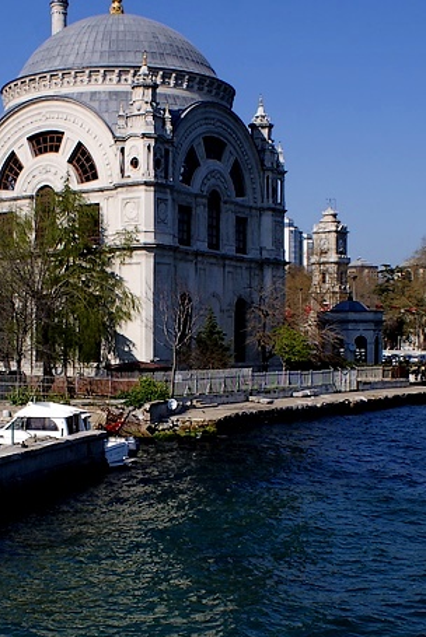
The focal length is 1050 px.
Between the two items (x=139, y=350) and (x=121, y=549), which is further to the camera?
(x=139, y=350)

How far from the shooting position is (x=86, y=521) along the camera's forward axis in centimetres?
2272

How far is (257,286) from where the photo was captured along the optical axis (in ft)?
191

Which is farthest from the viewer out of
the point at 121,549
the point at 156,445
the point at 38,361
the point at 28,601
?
the point at 38,361

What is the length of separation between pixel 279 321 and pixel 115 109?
14223mm

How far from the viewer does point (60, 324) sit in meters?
44.9

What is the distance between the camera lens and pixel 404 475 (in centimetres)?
3053

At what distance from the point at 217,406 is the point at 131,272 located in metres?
8.73

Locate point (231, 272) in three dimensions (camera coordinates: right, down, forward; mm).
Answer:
(979, -2416, 56151)

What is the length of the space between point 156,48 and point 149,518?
38.2 m

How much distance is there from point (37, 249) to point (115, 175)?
6511 mm

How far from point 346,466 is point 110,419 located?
339 inches

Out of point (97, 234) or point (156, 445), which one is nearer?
point (156, 445)

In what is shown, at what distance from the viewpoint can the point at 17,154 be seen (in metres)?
54.0

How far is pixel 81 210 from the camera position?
47117 mm

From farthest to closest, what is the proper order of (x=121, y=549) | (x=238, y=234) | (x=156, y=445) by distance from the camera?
(x=238, y=234), (x=156, y=445), (x=121, y=549)

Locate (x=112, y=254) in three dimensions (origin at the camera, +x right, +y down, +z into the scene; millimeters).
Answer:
(-4628, -2949, 48565)

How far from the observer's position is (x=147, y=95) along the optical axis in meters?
49.1

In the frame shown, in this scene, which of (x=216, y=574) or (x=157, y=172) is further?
(x=157, y=172)

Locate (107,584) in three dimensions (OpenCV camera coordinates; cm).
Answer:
(-175, 442, 1707)

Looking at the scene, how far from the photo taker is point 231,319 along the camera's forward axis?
5581cm

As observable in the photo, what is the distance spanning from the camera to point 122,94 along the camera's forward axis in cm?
5330

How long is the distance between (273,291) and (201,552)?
39.6m
